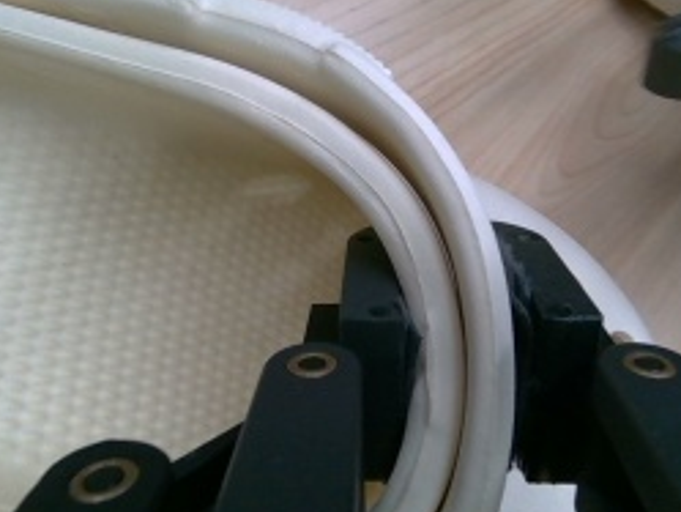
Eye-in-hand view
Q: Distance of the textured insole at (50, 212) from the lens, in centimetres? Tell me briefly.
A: The camera sees the textured insole at (50, 212) at a depth of 13.0 centimetres.
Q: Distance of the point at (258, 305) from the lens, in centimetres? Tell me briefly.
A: The camera sees the point at (258, 305) at a depth of 14.1 centimetres.
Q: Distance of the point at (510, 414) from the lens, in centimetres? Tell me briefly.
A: The camera sees the point at (510, 414) at a depth of 7.7 centimetres.
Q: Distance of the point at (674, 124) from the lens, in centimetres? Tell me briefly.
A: The camera sees the point at (674, 124) at a depth of 26.2 centimetres.
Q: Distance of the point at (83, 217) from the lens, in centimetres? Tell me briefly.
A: The camera sees the point at (83, 217) at a depth of 13.1 centimetres.
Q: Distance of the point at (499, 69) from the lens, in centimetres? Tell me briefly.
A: The camera sees the point at (499, 69) at a depth of 22.9 centimetres.
